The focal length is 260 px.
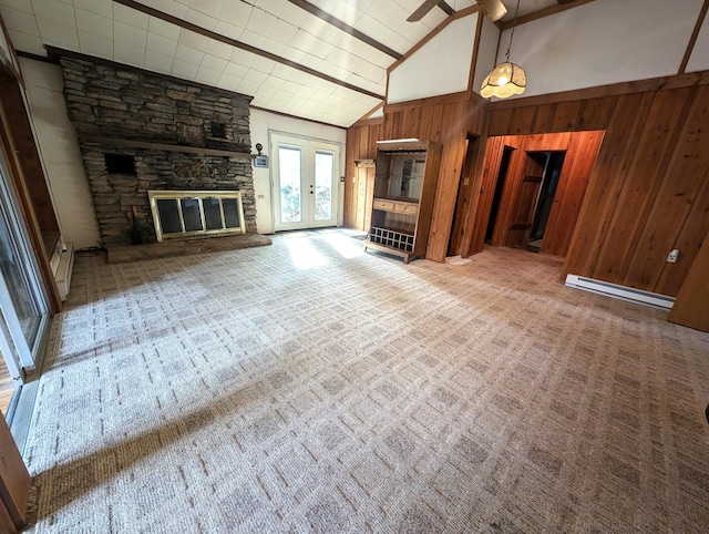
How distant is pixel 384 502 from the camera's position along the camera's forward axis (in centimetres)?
108

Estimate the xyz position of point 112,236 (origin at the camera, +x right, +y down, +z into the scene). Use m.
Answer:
(-3.55, -0.45, 3.85)

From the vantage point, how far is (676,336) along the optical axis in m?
2.47

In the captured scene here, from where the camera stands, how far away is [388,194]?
4727mm

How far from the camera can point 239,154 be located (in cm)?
464

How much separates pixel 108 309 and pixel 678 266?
5.89m

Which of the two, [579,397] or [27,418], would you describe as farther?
[579,397]

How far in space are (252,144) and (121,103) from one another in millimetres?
1855

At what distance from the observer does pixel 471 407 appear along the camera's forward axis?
1.57 metres

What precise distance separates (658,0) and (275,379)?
5.11 metres

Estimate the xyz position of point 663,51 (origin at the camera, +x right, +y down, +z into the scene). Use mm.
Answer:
(3209, -2241, 2734)

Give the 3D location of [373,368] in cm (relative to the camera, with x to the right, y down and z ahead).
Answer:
(14, 71, 184)

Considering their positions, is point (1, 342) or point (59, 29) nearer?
point (1, 342)

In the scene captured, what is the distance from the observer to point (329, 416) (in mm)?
1464

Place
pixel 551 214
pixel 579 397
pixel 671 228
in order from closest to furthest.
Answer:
pixel 579 397 < pixel 671 228 < pixel 551 214

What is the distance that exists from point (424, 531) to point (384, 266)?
3.17 m

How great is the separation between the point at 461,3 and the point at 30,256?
17.5 ft

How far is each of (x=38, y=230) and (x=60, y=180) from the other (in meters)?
2.05

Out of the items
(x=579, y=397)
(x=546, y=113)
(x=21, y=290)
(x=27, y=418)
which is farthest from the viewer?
(x=546, y=113)

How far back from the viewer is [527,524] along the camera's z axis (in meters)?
1.03

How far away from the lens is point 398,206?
4211 mm

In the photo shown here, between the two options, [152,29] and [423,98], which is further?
[423,98]

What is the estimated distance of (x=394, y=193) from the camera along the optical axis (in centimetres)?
468
